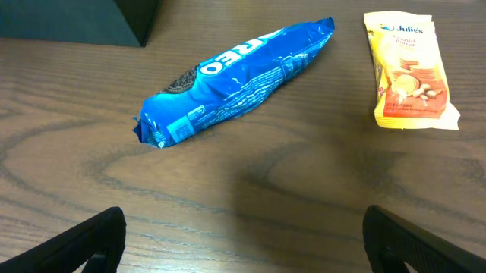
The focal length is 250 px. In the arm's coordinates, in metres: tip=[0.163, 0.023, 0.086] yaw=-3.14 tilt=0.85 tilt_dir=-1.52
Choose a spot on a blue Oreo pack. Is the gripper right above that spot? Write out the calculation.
Blue Oreo pack: pixel (220, 90)
Going straight down, the gripper lands at: (247, 235)
Offset right in the picture ≈ -0.019 m
Offset up in the picture ≈ 0.103 m
Picture right, in the arm's axes = (cos(yaw), sin(yaw)) = (cos(-3.14), sin(-3.14)) = (-1.000, -0.002)
Picture up, in the arm's axes = (-sin(yaw), cos(yaw)) = (0.002, -1.000)
Move = offset right × picture right + offset up × picture up = -0.019 × (-1.000, -0.002) + 0.103 × (0.002, -1.000) = (0.019, -0.103) m
New position = tip + move = (0.163, 0.023) + (0.019, -0.103) = (0.182, -0.080) m
Length of the move = √(0.019² + (-0.103)²) = 0.105 m
Lined up (within 0.02 m)? 0.105 ≥ 0.02, so no
